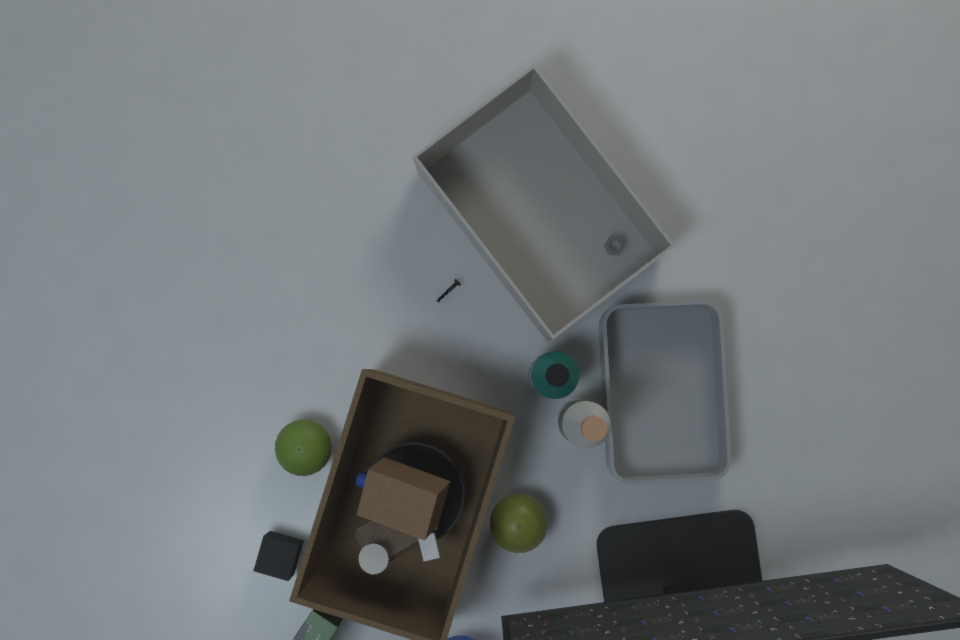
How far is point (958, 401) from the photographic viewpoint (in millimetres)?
1581

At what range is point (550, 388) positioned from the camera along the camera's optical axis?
146.9cm

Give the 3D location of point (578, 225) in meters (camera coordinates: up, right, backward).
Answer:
(0.132, 0.138, -1.589)

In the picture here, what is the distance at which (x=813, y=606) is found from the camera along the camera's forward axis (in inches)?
50.94

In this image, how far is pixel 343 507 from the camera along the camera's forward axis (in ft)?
5.15

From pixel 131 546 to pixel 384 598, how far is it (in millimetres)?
360

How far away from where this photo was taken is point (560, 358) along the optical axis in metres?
1.48

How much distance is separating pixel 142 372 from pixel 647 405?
2.314ft

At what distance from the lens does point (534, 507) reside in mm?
1514

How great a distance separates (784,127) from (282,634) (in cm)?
99.6

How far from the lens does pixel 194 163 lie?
1.59m

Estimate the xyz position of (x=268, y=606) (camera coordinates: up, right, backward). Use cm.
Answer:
(-39.6, -29.2, -156.6)

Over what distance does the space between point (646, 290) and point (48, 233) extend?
0.84 meters

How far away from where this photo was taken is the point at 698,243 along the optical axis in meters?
1.59

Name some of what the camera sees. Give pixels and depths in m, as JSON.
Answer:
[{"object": "block", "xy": [429, 547], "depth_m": 1.471}, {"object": "bottle", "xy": [554, 375], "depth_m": 1.446}]
